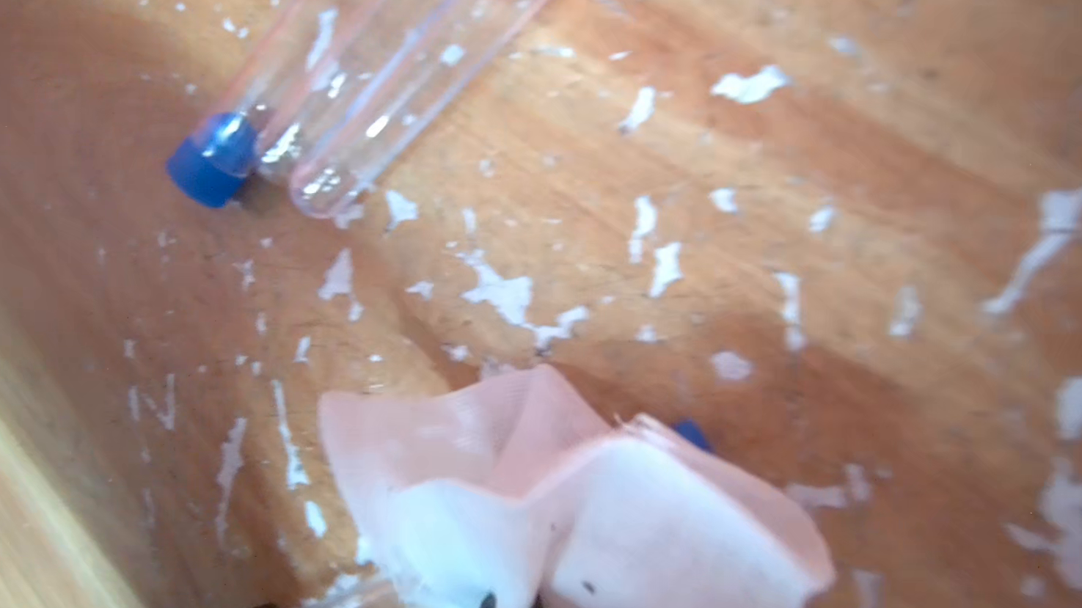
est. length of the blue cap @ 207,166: 0.02 meters.
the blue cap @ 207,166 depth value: 0.13 meters.
